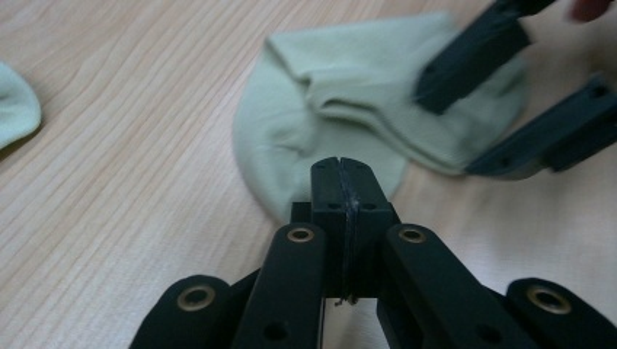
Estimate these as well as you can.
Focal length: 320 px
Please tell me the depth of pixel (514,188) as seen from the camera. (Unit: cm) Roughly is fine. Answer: 12
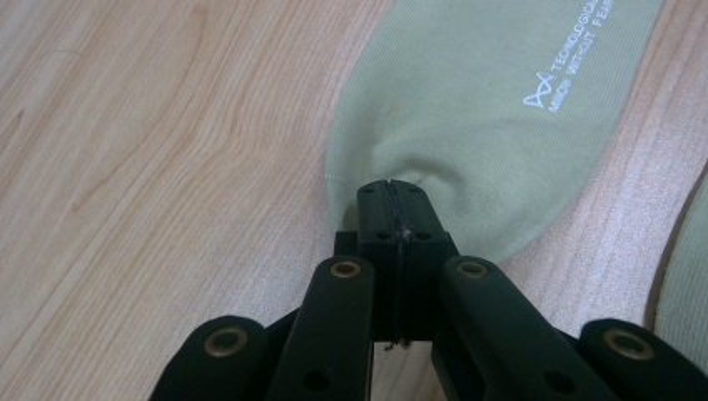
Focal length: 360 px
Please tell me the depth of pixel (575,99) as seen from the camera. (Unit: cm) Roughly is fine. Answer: 10
